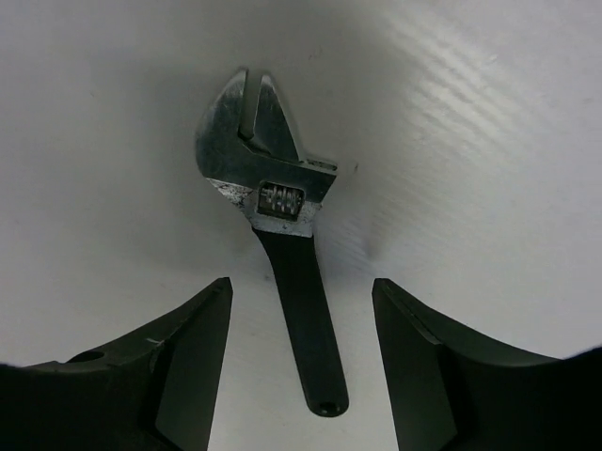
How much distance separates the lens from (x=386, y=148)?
0.439ft

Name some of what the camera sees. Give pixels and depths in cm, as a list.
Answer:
- black-handled adjustable wrench (282,235): 14.8 cm

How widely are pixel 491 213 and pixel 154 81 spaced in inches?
5.30

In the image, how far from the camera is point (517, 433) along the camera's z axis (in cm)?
5.4

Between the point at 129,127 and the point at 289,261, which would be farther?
the point at 289,261

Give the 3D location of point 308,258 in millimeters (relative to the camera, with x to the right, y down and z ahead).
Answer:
(1, 13, 154)

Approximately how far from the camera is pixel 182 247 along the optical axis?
6.38 inches

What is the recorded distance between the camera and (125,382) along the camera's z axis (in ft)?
0.202

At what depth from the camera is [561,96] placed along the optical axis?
0.122 m

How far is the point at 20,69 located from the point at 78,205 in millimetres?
53

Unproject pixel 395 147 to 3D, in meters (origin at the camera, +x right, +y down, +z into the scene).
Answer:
(0.032, -0.029, 0.134)

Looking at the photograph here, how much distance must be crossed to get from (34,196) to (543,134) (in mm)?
199

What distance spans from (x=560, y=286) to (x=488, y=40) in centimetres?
11.4

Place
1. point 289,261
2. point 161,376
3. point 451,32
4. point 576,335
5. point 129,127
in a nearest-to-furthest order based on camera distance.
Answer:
point 161,376 → point 451,32 → point 129,127 → point 289,261 → point 576,335

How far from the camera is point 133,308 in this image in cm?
18.4

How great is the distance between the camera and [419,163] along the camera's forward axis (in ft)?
0.447

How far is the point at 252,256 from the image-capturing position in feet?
0.536

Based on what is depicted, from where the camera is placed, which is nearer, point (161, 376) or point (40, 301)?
point (161, 376)
